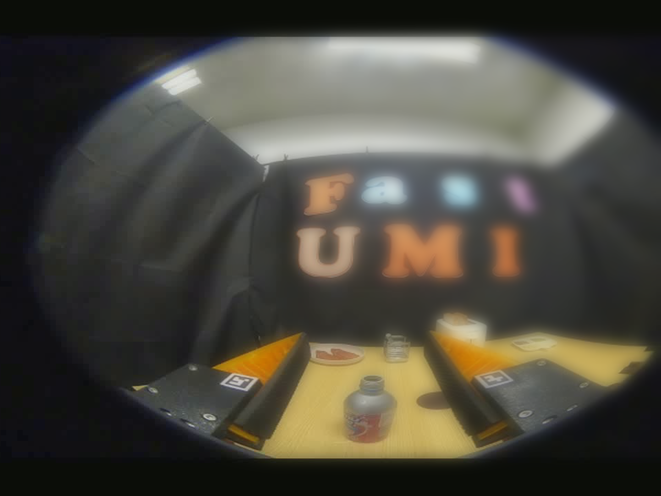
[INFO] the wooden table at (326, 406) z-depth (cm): 34.6
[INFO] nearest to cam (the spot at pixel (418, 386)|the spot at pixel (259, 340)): spot at pixel (418, 386)
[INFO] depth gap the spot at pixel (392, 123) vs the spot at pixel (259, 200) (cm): 20.8
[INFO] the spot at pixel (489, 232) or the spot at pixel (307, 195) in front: spot at pixel (489, 232)
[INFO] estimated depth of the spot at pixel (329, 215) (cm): 105.1
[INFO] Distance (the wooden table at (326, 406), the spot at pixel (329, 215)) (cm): 88.7
